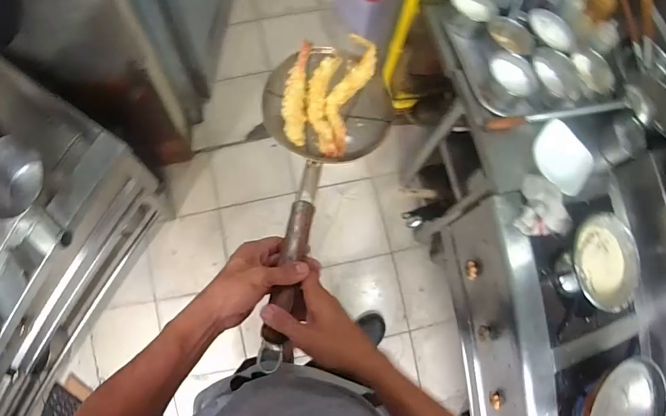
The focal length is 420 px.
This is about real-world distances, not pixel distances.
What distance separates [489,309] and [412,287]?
1.880ft

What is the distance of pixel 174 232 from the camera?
4.875ft

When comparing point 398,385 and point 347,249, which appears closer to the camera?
point 398,385

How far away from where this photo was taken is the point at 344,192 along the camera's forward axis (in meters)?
1.59

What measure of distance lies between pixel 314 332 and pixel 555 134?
71.1 centimetres

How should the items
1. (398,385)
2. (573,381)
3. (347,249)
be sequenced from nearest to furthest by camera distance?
(398,385) → (573,381) → (347,249)

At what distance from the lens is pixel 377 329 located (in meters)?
1.46

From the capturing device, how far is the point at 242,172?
5.291 ft

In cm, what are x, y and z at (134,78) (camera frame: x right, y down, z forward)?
(-52.2, -35.5, 99.0)

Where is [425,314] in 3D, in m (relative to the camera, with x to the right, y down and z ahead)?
(0.347, 0.390, 1.494)

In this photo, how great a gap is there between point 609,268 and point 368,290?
871 mm

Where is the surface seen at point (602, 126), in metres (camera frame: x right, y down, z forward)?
(0.663, -0.204, 0.855)

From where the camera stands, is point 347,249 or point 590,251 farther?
point 347,249

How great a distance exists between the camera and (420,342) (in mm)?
1474

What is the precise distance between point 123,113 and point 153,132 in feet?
0.54

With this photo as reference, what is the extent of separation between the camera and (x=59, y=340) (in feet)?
4.07

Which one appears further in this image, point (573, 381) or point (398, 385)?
point (573, 381)

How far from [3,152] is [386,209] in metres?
1.30

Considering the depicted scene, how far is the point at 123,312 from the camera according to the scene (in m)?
1.41

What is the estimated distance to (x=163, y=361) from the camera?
0.40 m

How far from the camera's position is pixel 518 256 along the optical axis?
834mm

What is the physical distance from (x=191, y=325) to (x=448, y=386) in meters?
1.27

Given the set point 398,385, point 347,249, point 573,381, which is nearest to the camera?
point 398,385
